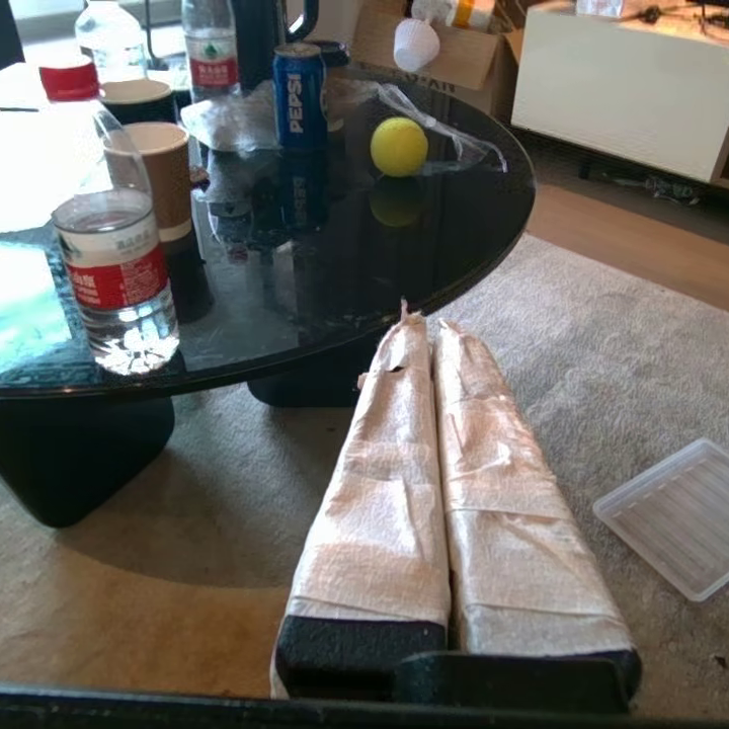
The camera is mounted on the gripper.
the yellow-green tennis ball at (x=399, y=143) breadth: 7 centimetres
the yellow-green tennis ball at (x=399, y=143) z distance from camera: 75 centimetres
